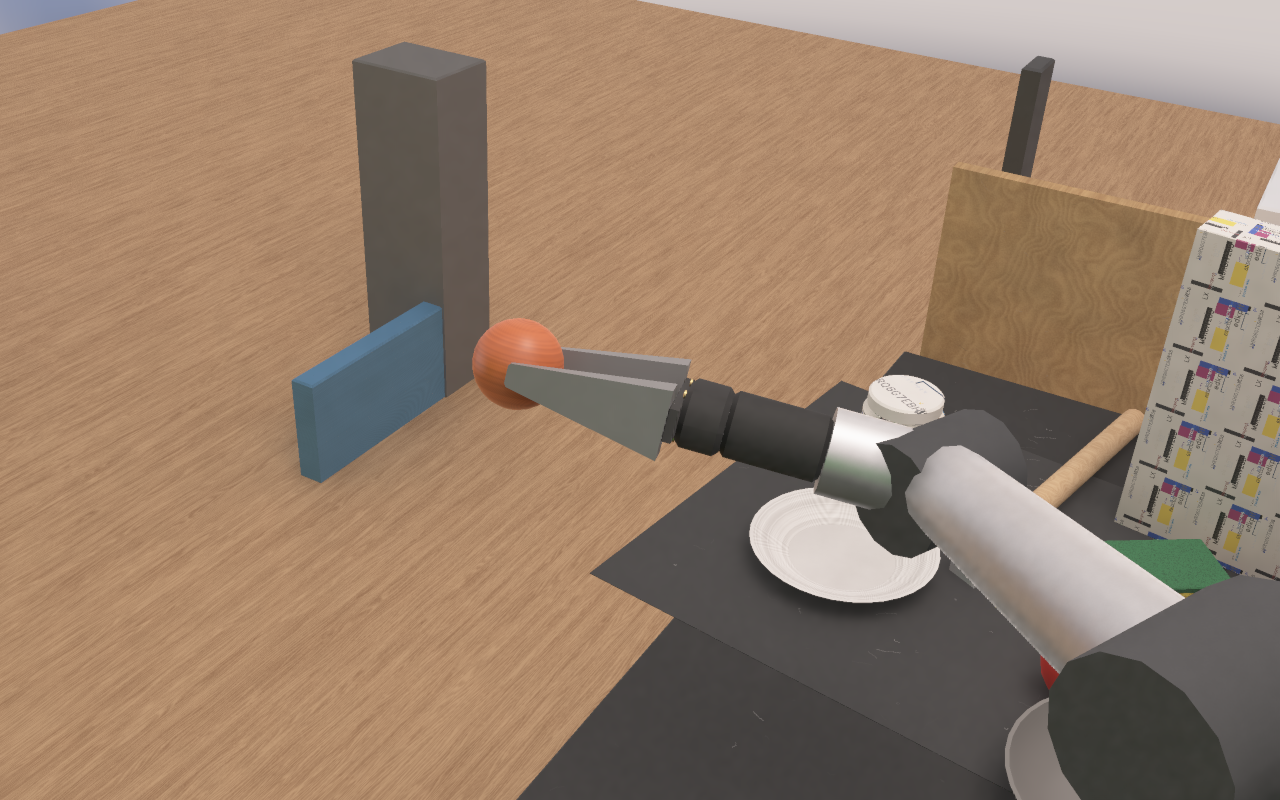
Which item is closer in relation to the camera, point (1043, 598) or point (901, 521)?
point (1043, 598)

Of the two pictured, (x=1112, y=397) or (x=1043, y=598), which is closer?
(x=1043, y=598)

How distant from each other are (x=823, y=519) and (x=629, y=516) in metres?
1.456

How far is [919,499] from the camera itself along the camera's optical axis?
734 mm

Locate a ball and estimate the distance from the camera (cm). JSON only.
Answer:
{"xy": [509, 350], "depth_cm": 79.1}

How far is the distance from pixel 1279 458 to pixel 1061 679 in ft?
2.460

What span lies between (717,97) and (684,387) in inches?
167.50

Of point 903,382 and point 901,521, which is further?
point 903,382

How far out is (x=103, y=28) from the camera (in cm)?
530.8

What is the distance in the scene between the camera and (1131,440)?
4.382 ft

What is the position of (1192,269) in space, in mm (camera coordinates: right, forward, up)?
(450, 1076, 106)

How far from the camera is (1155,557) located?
1.116 metres

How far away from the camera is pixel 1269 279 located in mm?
1039

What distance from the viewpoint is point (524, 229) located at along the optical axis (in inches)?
149.51

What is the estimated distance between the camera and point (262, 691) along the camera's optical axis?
2156mm

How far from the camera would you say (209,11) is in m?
5.593

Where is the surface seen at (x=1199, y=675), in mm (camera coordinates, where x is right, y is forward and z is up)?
(174, 411, -86)

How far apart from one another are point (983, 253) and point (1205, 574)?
1.681ft
